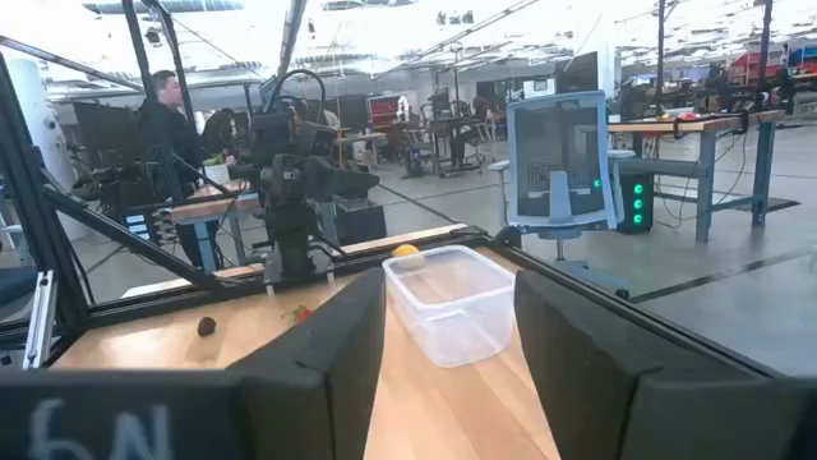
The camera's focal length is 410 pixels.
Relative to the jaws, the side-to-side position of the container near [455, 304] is 3.8 centimeters right.
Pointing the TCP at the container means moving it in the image down.
